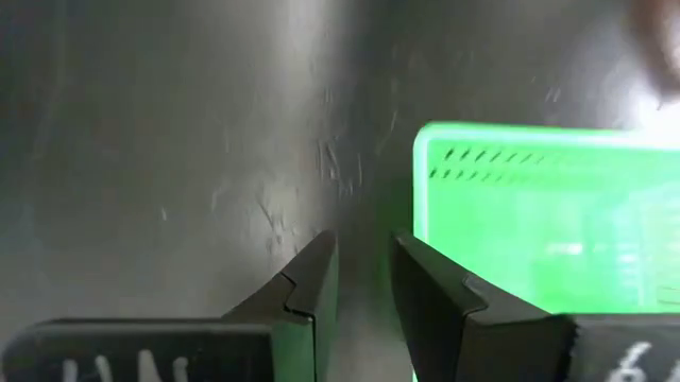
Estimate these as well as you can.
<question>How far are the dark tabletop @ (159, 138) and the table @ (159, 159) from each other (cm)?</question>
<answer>1.2</answer>
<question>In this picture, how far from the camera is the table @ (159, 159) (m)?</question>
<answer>0.190</answer>
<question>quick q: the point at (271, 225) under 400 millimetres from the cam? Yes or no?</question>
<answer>yes</answer>
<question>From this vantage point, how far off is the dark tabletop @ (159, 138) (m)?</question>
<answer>0.192</answer>
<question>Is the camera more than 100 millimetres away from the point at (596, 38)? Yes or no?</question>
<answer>yes</answer>
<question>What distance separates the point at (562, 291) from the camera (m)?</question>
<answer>0.188</answer>
